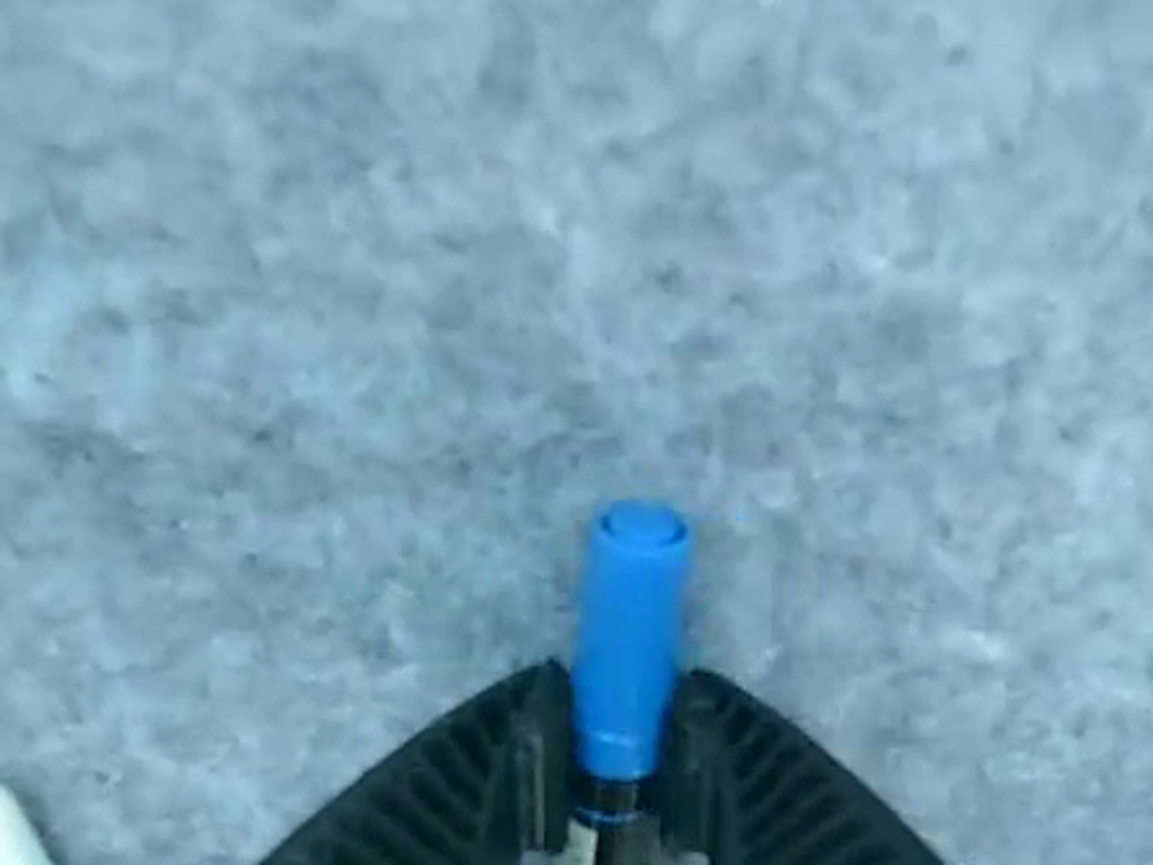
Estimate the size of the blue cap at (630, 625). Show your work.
Actual span ≈ 2.7 cm
Opposite edges: (612, 779), (645, 504)
Span in the image = √((645 − 612)² + (779 − 504)²) = 277 px
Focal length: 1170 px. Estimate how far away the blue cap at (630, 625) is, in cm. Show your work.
Distance from the camera = focal length × actual span / span in the image = 1170 × 2.7 / 277 = 11.4 cm
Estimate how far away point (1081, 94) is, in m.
0.092
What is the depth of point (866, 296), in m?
0.100
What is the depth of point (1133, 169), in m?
0.095
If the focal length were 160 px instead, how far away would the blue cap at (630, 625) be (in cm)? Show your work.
Distance from the camera = focal length × actual span / span in the image = 160 × 2.7 / 277 = 1.6 cm
